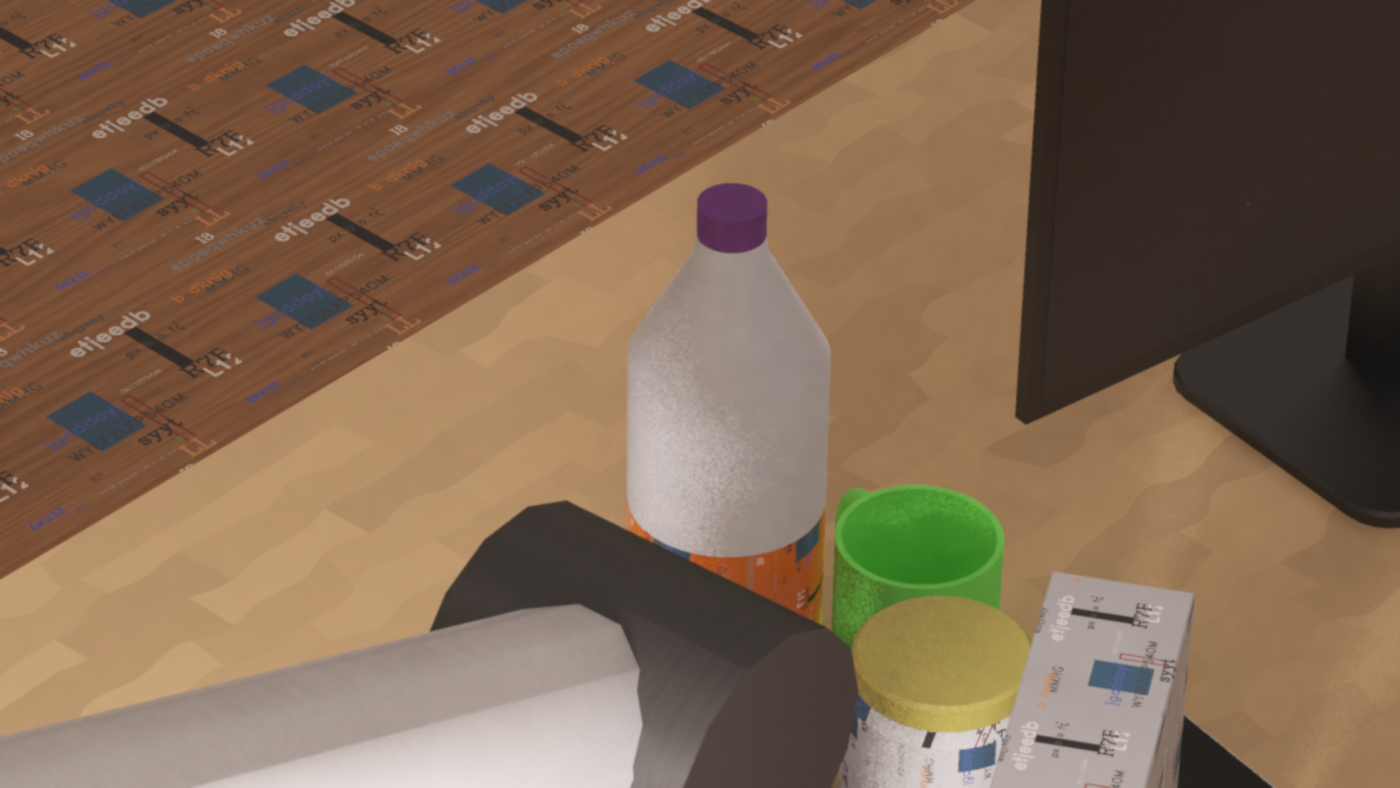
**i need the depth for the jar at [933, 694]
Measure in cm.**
211

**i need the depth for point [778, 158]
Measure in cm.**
266

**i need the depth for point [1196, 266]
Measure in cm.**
233

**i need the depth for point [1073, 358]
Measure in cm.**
231

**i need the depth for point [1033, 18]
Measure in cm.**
278

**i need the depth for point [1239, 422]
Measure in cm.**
246

